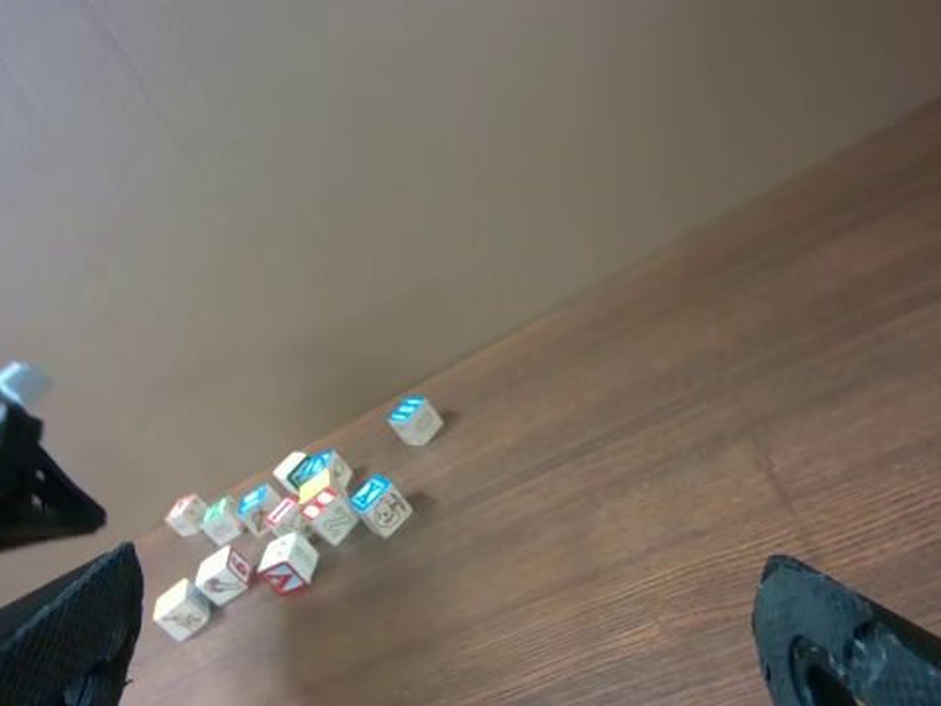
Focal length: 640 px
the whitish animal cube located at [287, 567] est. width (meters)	0.039
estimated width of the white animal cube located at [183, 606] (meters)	0.038
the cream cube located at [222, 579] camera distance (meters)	0.513
